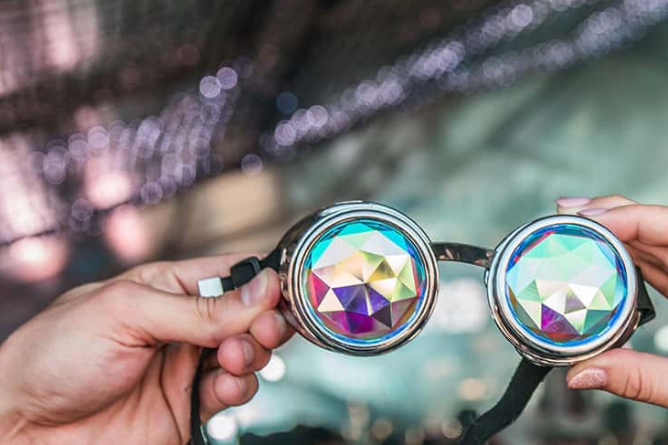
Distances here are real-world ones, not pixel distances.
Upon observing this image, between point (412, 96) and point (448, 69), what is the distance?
0.86 feet

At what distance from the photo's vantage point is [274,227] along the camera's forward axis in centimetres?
637

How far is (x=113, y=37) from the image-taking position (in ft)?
11.4

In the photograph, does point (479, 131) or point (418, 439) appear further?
point (479, 131)

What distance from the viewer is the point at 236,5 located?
3.51 m

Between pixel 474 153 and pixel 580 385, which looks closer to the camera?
pixel 580 385

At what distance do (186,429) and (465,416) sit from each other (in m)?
0.36

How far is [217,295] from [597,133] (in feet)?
17.8

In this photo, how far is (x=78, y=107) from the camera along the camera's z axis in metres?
3.95

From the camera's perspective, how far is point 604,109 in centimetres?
618

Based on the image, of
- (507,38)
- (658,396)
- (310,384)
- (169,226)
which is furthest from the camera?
(310,384)

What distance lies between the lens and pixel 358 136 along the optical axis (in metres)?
5.51

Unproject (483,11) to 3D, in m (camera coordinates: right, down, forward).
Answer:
(0.64, -0.90, 4.34)

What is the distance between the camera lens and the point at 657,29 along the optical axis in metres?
6.00

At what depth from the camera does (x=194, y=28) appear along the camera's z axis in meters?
3.60

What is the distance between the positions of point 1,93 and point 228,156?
1.36 meters

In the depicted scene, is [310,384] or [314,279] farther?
[310,384]

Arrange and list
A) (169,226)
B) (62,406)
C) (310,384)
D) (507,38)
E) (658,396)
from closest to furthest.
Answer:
(658,396)
(62,406)
(507,38)
(169,226)
(310,384)

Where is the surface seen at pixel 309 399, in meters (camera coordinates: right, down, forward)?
(-0.17, 1.26, 7.13)

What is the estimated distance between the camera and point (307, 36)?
384 cm

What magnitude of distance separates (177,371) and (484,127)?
5.18 m

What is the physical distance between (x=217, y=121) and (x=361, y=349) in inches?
137

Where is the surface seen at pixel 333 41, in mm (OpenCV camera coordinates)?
(5, -693, 3987)
